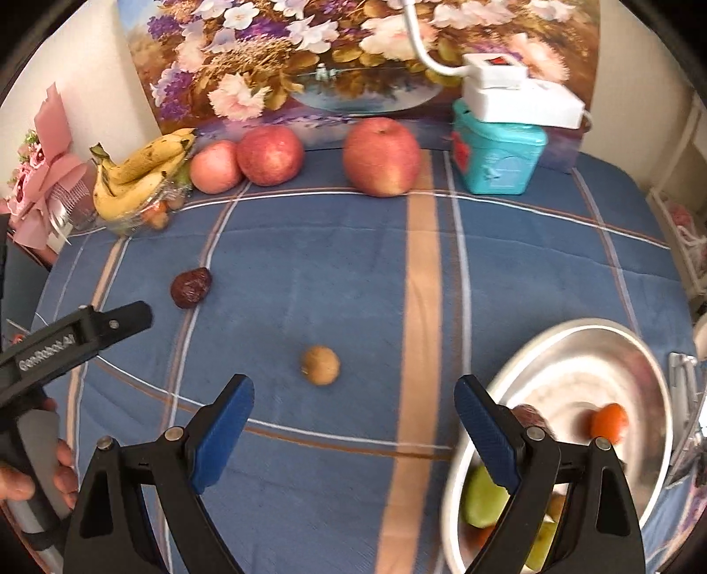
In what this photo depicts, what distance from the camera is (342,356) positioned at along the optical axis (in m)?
0.193

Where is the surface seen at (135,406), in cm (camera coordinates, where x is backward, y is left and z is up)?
(-19.6, 22.0, -10.6)

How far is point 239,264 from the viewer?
0.239 meters

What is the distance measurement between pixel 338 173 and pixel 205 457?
0.286m

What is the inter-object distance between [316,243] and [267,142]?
5.11 inches

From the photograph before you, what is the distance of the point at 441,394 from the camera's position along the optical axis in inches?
6.78

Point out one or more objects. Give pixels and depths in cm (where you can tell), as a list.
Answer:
- steel bowl (636, 349)
- small brown round fruit (321, 364): 17.4 cm

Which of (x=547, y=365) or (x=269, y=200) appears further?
(x=269, y=200)

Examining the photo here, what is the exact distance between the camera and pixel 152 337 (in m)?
0.226

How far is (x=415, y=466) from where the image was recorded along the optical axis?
0.511 feet

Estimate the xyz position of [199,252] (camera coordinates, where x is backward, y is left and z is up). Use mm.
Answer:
(-255, 163, 54)

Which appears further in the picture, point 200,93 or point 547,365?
point 200,93

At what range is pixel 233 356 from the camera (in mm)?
206

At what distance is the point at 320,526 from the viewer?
0.472 feet

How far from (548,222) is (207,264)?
352 millimetres

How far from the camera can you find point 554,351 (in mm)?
152

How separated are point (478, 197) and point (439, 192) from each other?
4.2cm
